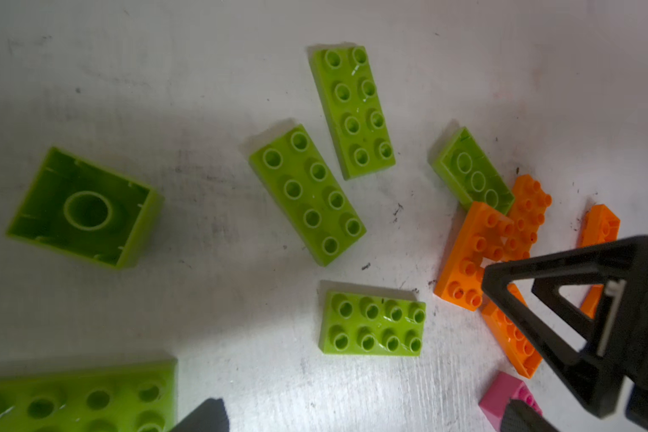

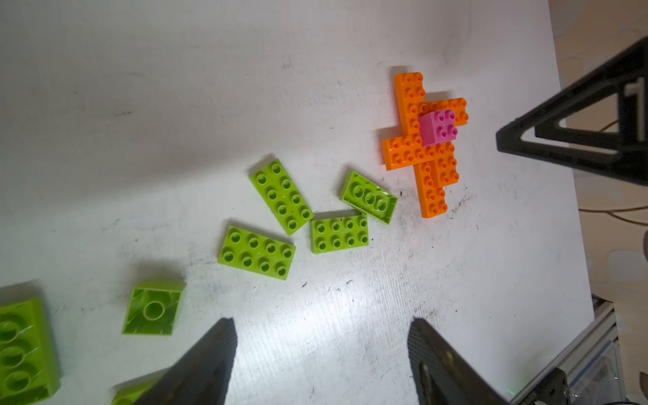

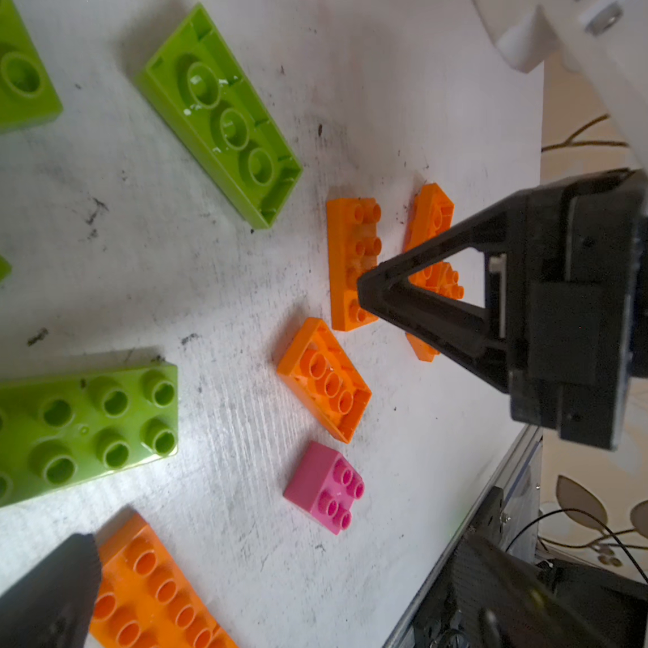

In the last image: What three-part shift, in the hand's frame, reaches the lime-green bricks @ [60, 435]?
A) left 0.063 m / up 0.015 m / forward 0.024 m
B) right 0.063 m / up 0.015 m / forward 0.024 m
A)
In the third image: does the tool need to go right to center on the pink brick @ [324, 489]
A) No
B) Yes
B)
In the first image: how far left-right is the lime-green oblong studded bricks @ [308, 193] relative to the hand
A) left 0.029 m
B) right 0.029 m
A)
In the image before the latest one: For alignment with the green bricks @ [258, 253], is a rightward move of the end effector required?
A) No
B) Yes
A)
